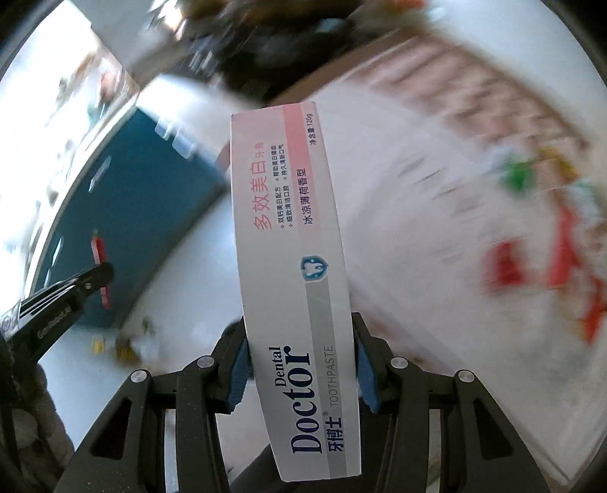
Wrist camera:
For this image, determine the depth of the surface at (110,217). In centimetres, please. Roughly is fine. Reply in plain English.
From the lens, the surface at (110,217) is about 77 centimetres away.
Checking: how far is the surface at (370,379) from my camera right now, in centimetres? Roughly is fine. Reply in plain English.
Measured from the camera, the surface at (370,379) is 7 centimetres away.
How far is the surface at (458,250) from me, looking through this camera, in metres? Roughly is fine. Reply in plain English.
The surface at (458,250) lies at roughly 0.17 metres from the camera.
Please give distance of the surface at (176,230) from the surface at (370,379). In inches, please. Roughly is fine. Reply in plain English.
The vector from the surface at (176,230) to the surface at (370,379) has a length of 51 inches.
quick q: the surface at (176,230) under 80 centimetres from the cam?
Nope.
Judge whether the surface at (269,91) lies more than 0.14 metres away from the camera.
Yep.
